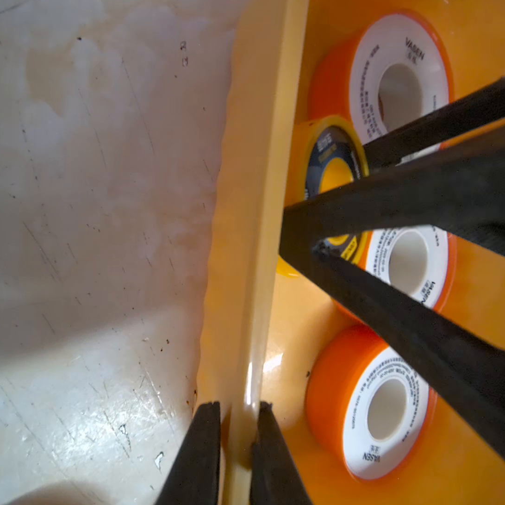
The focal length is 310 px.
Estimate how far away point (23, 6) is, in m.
0.098
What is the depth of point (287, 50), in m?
0.072
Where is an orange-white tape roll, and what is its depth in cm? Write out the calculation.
Location: (370, 399)
Endpoints: (317, 358), (411, 450)
Span in pixels = √((411 - 317)² + (450 - 358)²) = 132 px
Physical span ≈ 6.9 cm
Distance = focal length × physical span / span in pixels = 310 × 6.9 / 132 = 16.2 cm
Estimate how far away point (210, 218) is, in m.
0.132
